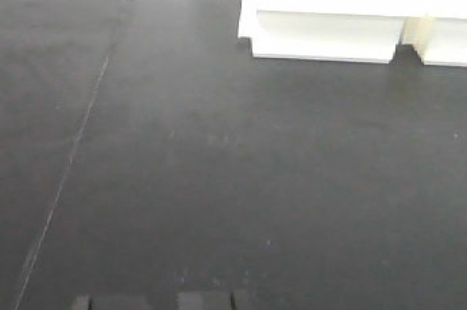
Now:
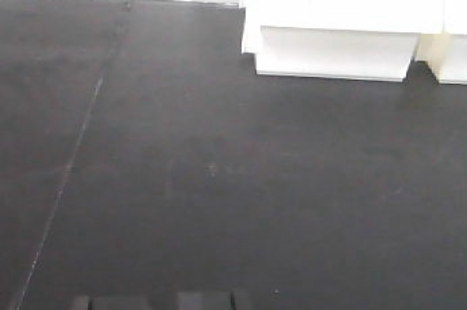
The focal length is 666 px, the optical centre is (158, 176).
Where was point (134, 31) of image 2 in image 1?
[137, 18]
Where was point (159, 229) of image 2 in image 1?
[162, 191]
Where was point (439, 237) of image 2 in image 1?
[417, 198]
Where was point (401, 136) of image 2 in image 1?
[386, 111]
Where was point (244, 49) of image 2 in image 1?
[241, 33]
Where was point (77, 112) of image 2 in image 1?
[85, 90]
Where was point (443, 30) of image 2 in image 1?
[426, 14]
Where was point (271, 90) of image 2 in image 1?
[266, 71]
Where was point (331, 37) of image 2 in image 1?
[322, 20]
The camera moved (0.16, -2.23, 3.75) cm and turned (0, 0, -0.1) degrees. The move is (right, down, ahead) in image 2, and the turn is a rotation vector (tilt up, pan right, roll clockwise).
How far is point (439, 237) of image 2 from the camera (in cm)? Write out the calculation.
In image 1: (417, 198)
Lens distortion: small
Without the rotation = (417, 198) rotated by (0, 0, 0.1) degrees = (417, 198)
Shift in y = 198 - 237 = -39 px
Pixels from centre = 198 - 176 = 22 px
Depth = (focal length · move down - pixels from centre · move ahead) / shift = (666 · (-2.23) - 22 · 3.75) / (-39) = (-1485.18 - 82.5) / (-39) = -1567.68 / (-39) = 40.2 cm
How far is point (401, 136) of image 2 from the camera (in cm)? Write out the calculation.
In image 1: (386, 111)
Lens distortion: small
Without the rotation = (386, 111) rotated by (0, 0, 0.1) degrees = (386, 111)
Shift in y = 111 - 136 = -25 px
Pixels from centre = 111 - 176 = -65 px
Depth = (focal length · move down - pixels from centre · move ahead) / shift = (666 · (-2.23) - (-65) · 3.75) / (-25) = (-1485.18 - (-243.75)) / (-25) = -1241.43 / (-25) = 49.7 cm
